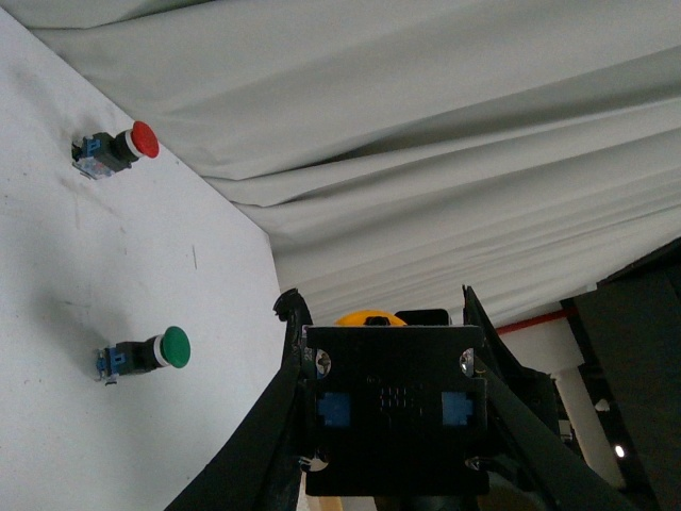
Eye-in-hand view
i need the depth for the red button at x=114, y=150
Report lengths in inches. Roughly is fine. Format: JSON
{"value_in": 17}
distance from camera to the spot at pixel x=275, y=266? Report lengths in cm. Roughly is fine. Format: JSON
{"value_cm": 106}
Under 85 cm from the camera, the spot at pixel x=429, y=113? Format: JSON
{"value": true}
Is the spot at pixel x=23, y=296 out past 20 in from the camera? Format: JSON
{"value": false}
